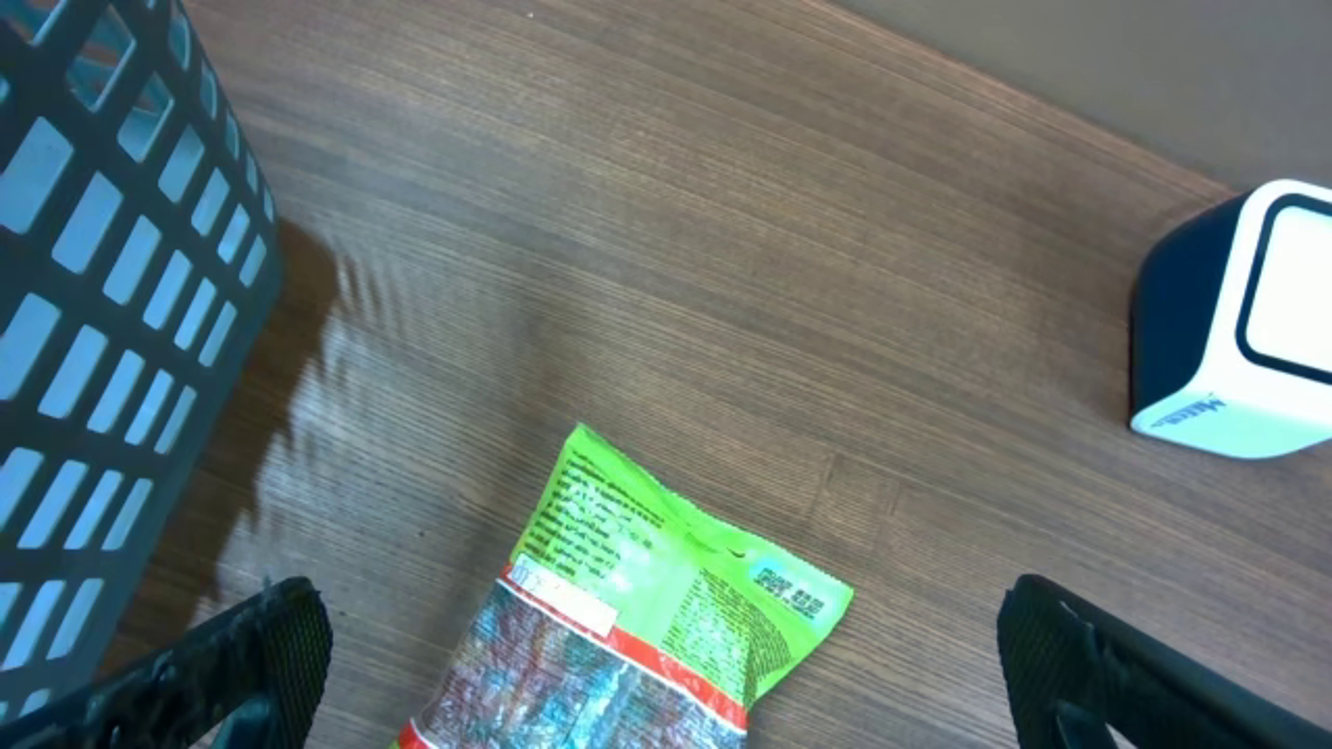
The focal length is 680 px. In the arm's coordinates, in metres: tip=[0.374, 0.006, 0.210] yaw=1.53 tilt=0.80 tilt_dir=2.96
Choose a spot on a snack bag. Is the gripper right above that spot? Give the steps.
Snack bag: pixel (648, 623)
Where the gripper would land: (595, 611)
Offset right in the picture ≈ 0.021 m
Offset up in the picture ≈ -0.004 m
Picture right, in the arm's axes = (cos(yaw), sin(yaw)) = (cos(1.53), sin(1.53)) = (0.041, 0.999)
Picture up, in the arm's axes = (-sin(yaw), cos(yaw)) = (-0.999, 0.041)
Move = offset right · picture right + offset up · picture up = 0.021 · (0.041, 0.999) + (-0.004) · (-0.999, 0.041) = (0.005, 0.021) m
Goal = tip + move = (0.374, 0.006) + (0.005, 0.021) = (0.379, 0.027) m
Length of the move = √(0.005² + 0.021²) = 0.022 m
Lined up (within 0.02 m)? 0.022 ≥ 0.02, so no
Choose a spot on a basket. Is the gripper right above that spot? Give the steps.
Basket: pixel (105, 313)
Where the gripper would land: (595, 611)
Offset right in the picture ≈ -0.151 m
Offset up in the picture ≈ 0.080 m
Picture right, in the arm's axes = (cos(yaw), sin(yaw)) = (cos(1.53), sin(1.53)) = (0.041, 0.999)
Picture up, in the arm's axes = (-sin(yaw), cos(yaw)) = (-0.999, 0.041)
Move = offset right · picture right + offset up · picture up = -0.151 · (0.041, 0.999) + 0.080 · (-0.999, 0.041) = (-0.086, -0.148) m
Goal = tip + move = (0.374, 0.006) + (-0.086, -0.148) = (0.288, -0.142) m
Length of the move = √((-0.086)² + (-0.148)²) = 0.171 m
Lined up (within 0.02 m)? 0.171 ≥ 0.02, so no
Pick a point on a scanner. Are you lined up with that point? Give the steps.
Scanner: pixel (1239, 323)
Where the gripper would land: (595, 611)
Offset right in the picture ≈ 0.301 m
Offset up in the picture ≈ 0.134 m
Picture right, in the arm's axes = (cos(yaw), sin(yaw)) = (cos(1.53), sin(1.53)) = (0.041, 0.999)
Picture up, in the arm's axes = (-sin(yaw), cos(yaw)) = (-0.999, 0.041)
Move = offset right · picture right + offset up · picture up = 0.301 · (0.041, 0.999) + 0.134 · (-0.999, 0.041) = (-0.122, 0.306) m
Goal = tip + move = (0.374, 0.006) + (-0.122, 0.306) = (0.252, 0.312) m
Length of the move = √((-0.122)² + 0.306²) = 0.329 m
Lined up (within 0.02 m)? 0.329 ≥ 0.02, so no
